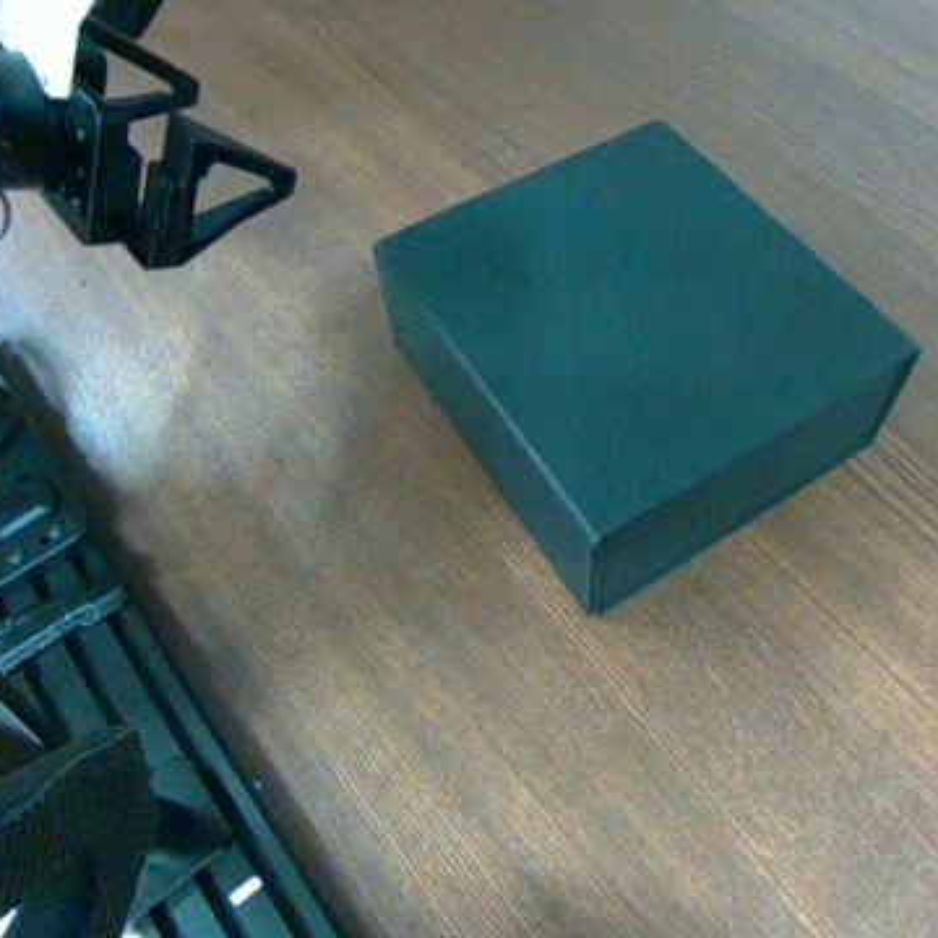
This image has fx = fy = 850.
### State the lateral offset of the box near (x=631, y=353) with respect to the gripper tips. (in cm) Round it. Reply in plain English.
Best guess: 3cm to the right.

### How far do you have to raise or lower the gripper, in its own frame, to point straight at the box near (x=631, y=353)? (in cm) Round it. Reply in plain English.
Move 4cm down.

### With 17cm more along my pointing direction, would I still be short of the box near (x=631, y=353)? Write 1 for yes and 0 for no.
1

